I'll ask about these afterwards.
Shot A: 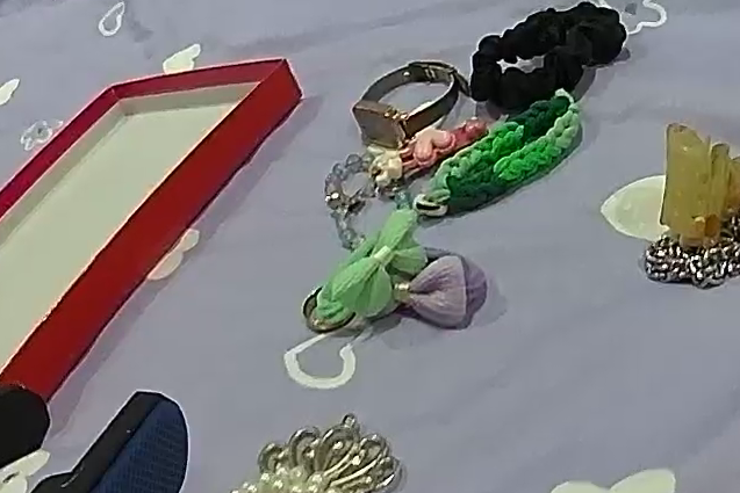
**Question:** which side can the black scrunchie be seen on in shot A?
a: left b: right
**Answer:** b

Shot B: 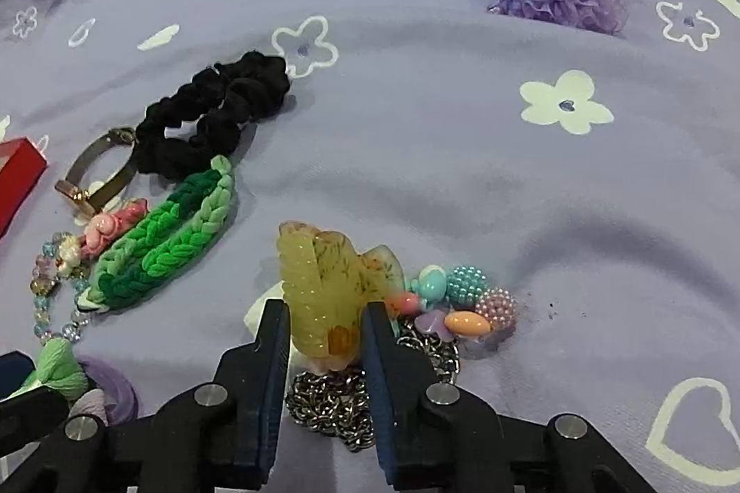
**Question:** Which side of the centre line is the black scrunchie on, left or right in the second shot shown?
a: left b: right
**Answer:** a

